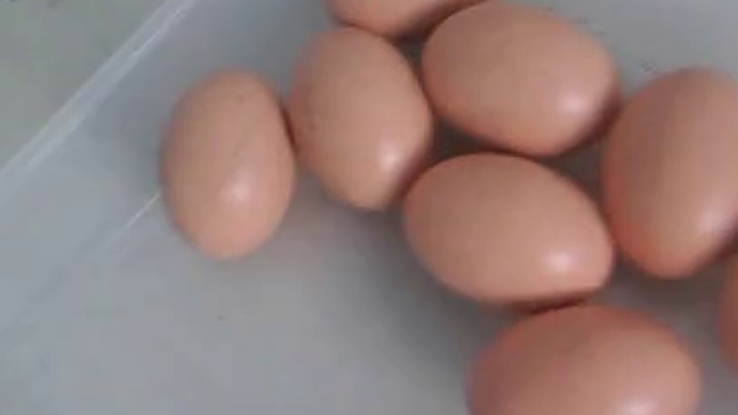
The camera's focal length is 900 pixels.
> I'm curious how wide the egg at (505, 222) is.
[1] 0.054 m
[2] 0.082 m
1
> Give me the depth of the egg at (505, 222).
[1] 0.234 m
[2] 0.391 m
1
